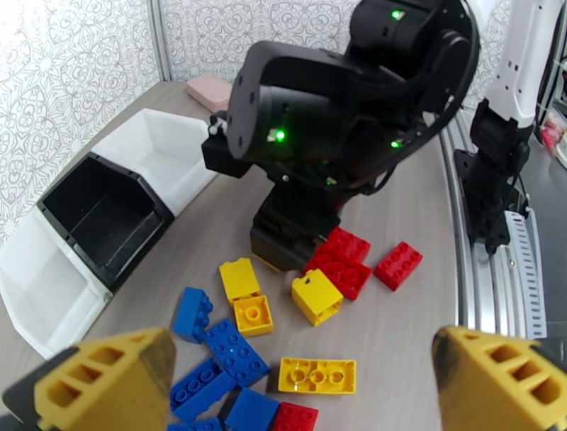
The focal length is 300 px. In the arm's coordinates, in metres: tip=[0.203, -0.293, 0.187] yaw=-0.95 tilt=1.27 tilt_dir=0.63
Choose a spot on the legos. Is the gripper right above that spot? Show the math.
Legos: pixel (317, 376)
Spot straight below the gripper: (303, 403)
Offset right in the picture ≈ 0.013 m
Offset up in the picture ≈ 0.025 m
Picture right, in the arm's axes = (cos(yaw), sin(yaw)) = (cos(-0.95), sin(-0.95)) = (0.582, -0.813)
Picture up, in the arm's axes = (-sin(yaw), cos(yaw)) = (0.813, 0.582)
Move = offset right · picture right + offset up · picture up = 0.013 · (0.582, -0.813) + 0.025 · (0.813, 0.582) = (0.028, 0.004) m
Target = tip + move = (0.203, -0.293) + (0.028, 0.004) = (0.231, -0.289) m
Distance to move = √(0.028² + 0.004²) = 0.028 m
Lined up (within 0.02 m)? 0.028 ≥ 0.02, so no
